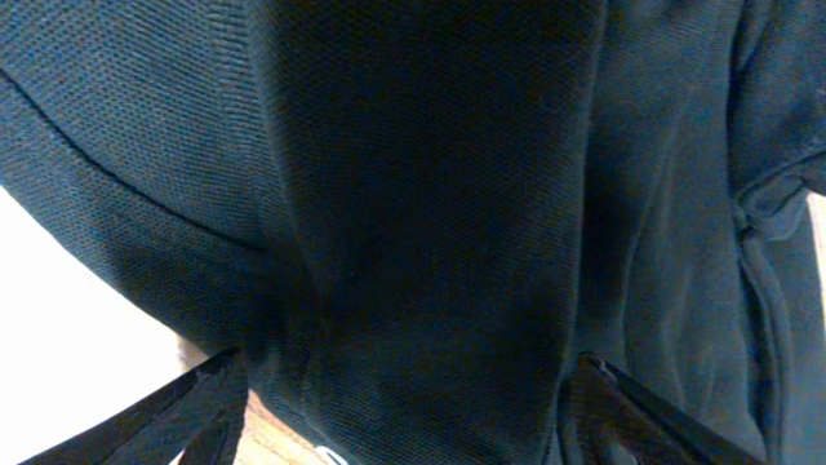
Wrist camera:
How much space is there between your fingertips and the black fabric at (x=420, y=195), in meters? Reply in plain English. The separation between the fingertips and the black fabric at (x=420, y=195) measures 0.044 m.
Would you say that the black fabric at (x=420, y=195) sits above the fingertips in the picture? Yes.
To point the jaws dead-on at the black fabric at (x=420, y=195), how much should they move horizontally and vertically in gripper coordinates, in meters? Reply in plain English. The sideways and vertical offset from the gripper's axis to the black fabric at (x=420, y=195) is 0.002 m right and 0.043 m up.
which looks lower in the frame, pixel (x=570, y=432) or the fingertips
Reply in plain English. Pixel (x=570, y=432) is lower in the frame.
